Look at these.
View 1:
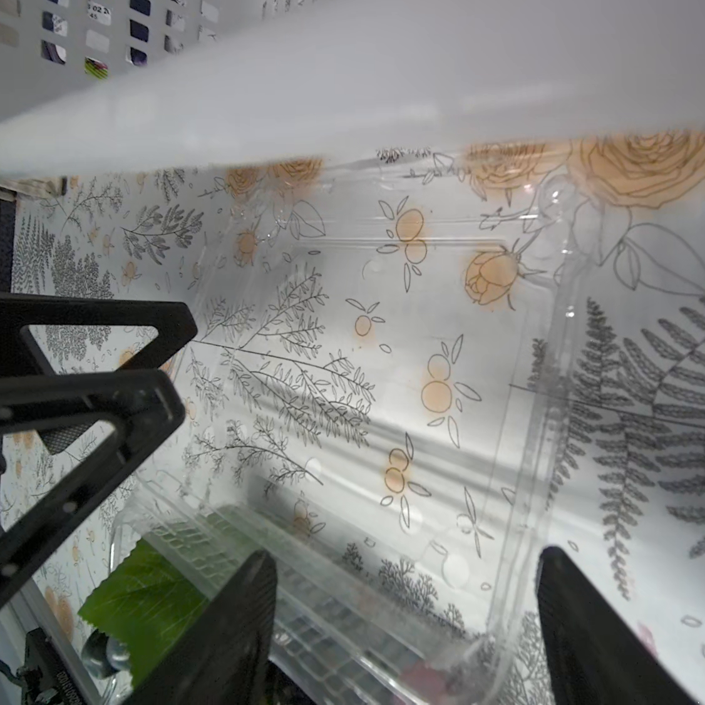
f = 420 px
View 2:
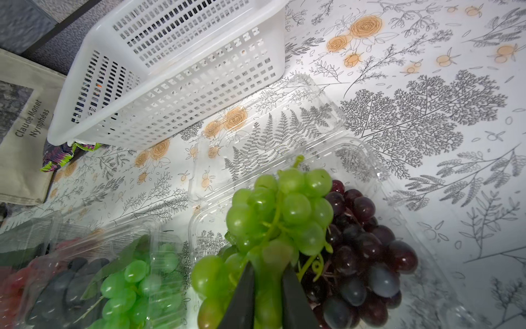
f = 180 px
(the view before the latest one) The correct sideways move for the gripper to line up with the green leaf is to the left.
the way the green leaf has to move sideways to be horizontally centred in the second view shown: right.
